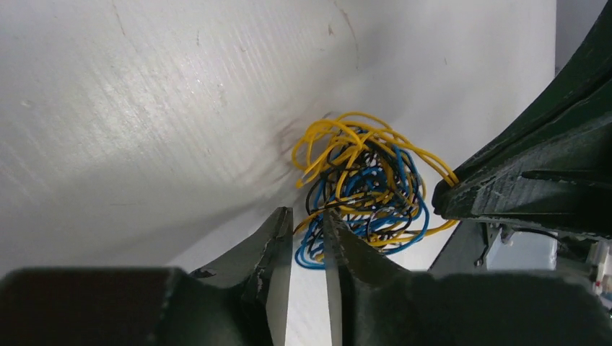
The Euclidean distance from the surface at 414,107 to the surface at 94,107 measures 21 centimeters.
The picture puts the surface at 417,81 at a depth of 24 centimeters.
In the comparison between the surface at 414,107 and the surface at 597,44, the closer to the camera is the surface at 597,44.
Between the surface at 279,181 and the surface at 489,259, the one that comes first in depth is the surface at 279,181.
